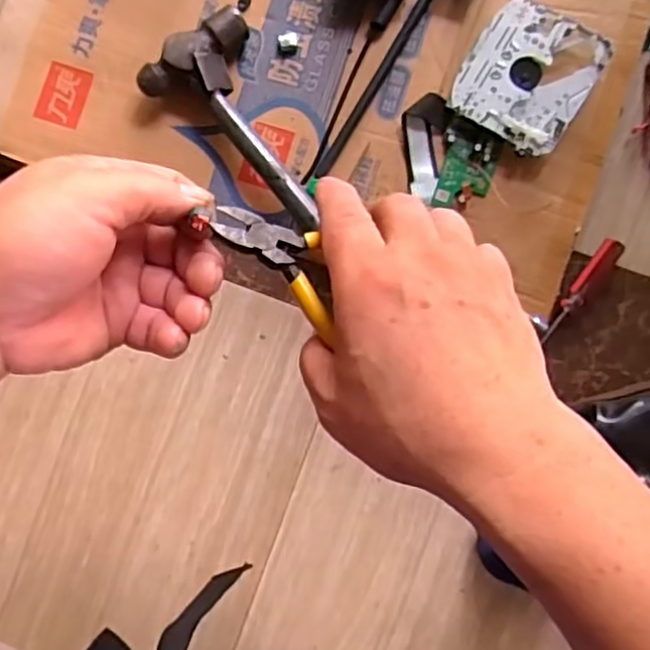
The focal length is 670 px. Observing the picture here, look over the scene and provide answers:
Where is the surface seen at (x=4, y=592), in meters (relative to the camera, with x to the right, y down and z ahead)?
(-0.342, 0.284, 0.714)

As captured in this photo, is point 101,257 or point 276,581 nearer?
point 101,257

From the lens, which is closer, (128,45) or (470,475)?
(470,475)

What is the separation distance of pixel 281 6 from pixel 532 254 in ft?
1.17

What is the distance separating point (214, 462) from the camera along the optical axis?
700 millimetres

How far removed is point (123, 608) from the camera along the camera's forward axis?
0.71 meters

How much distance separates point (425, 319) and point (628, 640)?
0.386 feet

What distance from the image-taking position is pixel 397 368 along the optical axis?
24.1 cm

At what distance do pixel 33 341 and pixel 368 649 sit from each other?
0.57 meters

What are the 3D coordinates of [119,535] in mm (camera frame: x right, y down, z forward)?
(-216, 221, 704)

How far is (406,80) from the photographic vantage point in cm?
66.0

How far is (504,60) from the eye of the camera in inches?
24.75

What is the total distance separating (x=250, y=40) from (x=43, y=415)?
0.45m

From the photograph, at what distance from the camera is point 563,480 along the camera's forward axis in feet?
0.73

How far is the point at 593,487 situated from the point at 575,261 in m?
0.48

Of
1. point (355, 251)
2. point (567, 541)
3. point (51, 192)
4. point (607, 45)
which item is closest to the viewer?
point (567, 541)

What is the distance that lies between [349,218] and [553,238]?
43.0 cm

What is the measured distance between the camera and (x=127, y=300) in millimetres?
296

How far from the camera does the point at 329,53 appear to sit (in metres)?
0.67

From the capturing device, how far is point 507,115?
628mm

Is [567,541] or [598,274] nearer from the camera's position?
[567,541]

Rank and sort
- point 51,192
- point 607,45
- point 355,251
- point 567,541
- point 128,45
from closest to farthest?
point 567,541 < point 51,192 < point 355,251 < point 607,45 < point 128,45

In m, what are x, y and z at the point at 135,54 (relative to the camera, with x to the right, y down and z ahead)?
(-0.196, -0.280, 0.677)
